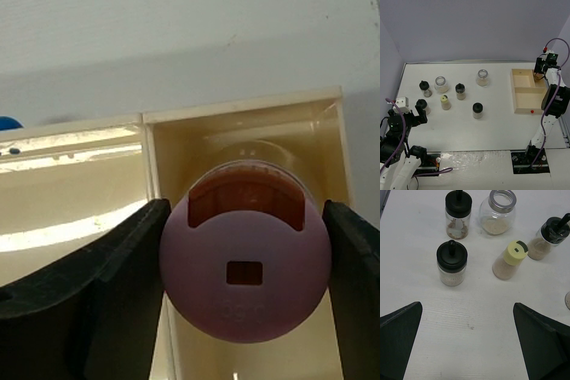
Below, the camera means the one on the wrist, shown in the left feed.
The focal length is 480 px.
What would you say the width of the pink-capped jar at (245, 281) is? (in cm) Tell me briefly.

Best guess: 4.6cm.

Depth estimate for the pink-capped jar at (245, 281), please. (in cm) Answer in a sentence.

It's about 11.9cm away.

